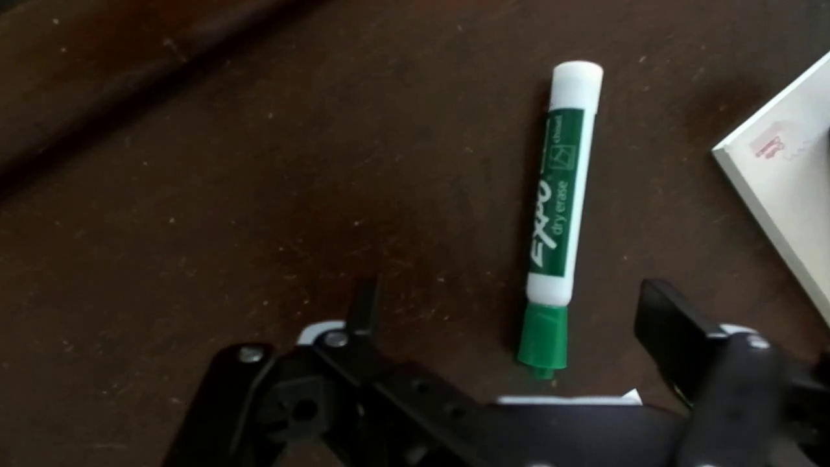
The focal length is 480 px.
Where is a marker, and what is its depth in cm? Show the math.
Location: (561, 195)
Opposite edges: (539, 376), (578, 60)
Size in pixels = sqrt((578 - 539)^2 + (376 - 60)^2) = 318 px
True size: about 12.1 cm
Depth = focal length * true size / size in pixels = 480 * 12.1 / 318 = 18.3 cm
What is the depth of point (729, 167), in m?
0.21
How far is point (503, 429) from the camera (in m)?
0.08
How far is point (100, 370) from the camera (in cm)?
17.2
